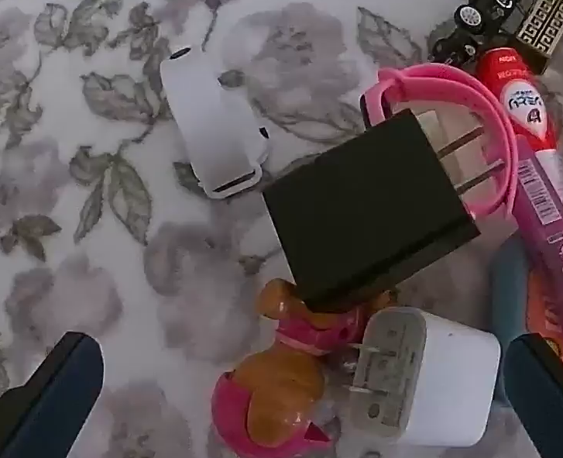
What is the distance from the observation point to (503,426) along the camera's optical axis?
15.5 centimetres

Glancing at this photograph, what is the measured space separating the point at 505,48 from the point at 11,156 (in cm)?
25.7

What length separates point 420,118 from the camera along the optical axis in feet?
0.561

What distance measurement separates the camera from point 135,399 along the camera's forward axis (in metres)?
0.180

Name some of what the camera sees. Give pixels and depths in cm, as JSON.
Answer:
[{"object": "white charger", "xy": [427, 386], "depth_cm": 12.6}, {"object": "black adapter", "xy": [357, 211], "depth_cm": 12.8}, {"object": "purple tube", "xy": [558, 219], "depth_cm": 14.6}, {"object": "pink strap", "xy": [458, 111], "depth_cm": 16.7}, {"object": "red tube", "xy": [523, 107], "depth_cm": 17.3}, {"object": "pink toy dog", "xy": [276, 386], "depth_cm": 13.8}]

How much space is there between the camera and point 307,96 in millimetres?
212

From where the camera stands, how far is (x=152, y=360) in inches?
7.25

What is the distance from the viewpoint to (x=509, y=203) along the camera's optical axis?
139 millimetres

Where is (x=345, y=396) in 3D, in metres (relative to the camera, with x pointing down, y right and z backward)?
(0.063, 0.023, -0.169)

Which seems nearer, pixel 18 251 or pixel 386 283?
pixel 386 283

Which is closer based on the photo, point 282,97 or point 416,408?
point 416,408

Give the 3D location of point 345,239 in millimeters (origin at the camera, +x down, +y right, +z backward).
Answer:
(3, 17, -127)

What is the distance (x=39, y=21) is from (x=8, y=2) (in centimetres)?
5.3

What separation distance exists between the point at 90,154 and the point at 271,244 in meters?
0.105

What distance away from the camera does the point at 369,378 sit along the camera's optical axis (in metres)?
0.141

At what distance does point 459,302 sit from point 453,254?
0.019m

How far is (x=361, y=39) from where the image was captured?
0.218 m
